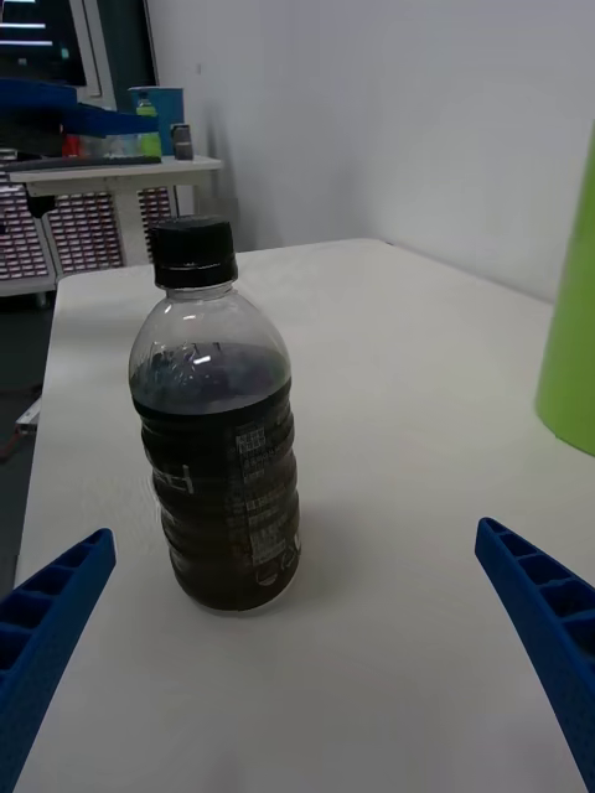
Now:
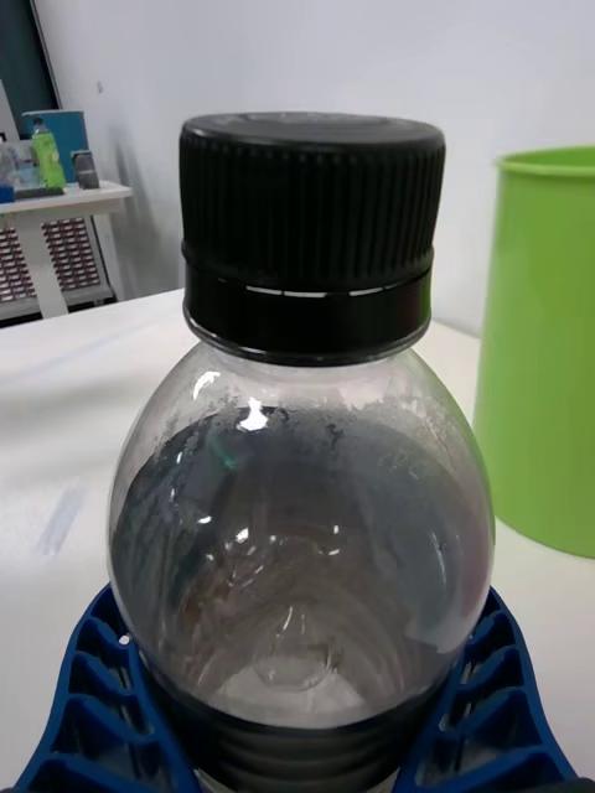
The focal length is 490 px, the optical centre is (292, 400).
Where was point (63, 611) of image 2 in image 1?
hidden
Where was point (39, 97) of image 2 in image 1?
[139, 76]
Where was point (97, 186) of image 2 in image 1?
[191, 157]
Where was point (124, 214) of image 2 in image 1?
[209, 186]
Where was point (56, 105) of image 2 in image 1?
[155, 82]
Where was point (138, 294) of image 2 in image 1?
hidden
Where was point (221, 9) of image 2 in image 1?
out of view
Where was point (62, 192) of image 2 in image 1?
[159, 161]
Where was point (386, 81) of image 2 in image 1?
[487, 54]
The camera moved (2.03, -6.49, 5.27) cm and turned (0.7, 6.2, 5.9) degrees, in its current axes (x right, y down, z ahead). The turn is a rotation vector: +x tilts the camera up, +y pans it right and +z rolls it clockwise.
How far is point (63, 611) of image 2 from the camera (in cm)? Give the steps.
Same point in image 1: hidden, so can't triangulate
Estimated depth ≈ 29.1 cm
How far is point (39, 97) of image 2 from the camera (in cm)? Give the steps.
Same point in image 1: (139, 76)
Lens distortion: too large to triangulate
Estimated depth ≈ 273.2 cm
